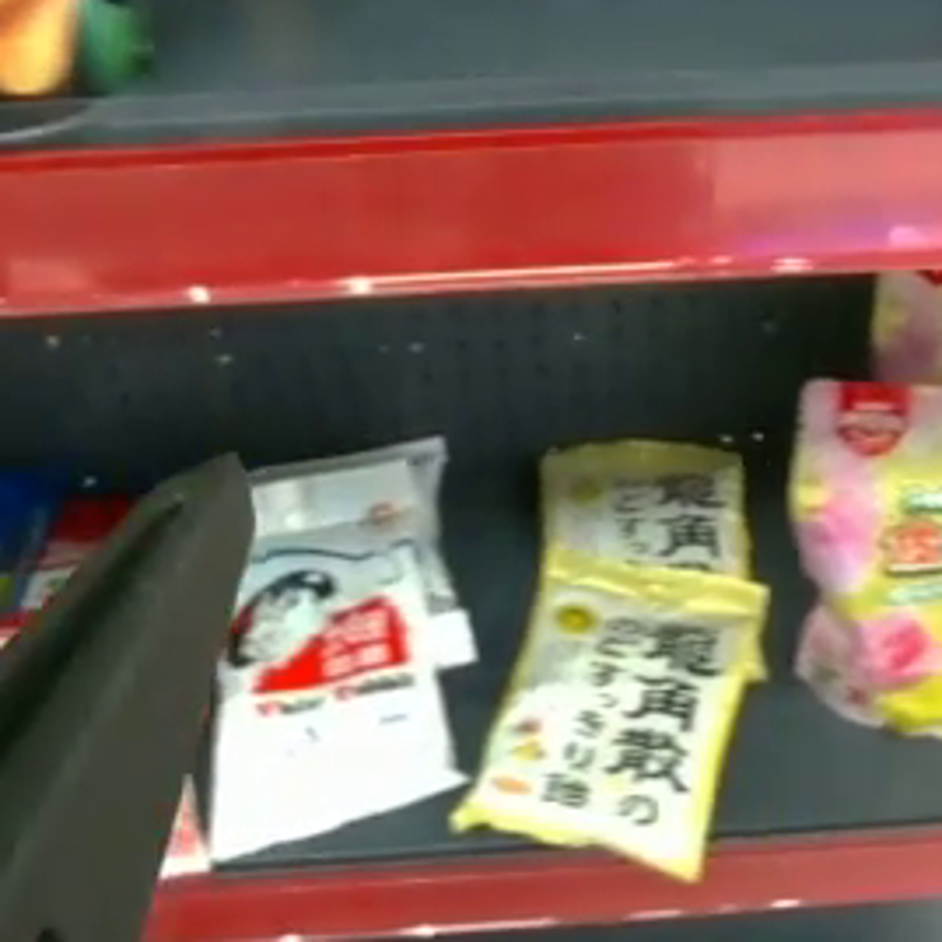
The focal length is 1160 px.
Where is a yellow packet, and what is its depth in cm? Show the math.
Location: (614, 726)
Endpoints: (512, 682), (729, 737)
Size in pixels = √((729 − 512)² + (737 − 682)²) = 224 px
Actual size ≈ 12.5 cm
Depth = focal length × actual size / size in pixels = 1160 × 12.5 / 224 = 64.7 cm
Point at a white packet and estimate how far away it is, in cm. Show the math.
Location: (334, 744)
Endpoints: (285, 533), (338, 826)
Size in pixels = √((338 − 285)² + (826 − 533)²) = 298 px
Actual size ≈ 17.5 cm
Depth = focal length × actual size / size in pixels = 1160 × 17.5 / 298 = 68.1 cm
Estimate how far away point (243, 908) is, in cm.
60.9
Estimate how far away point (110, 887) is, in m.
0.091
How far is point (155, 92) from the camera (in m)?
0.303
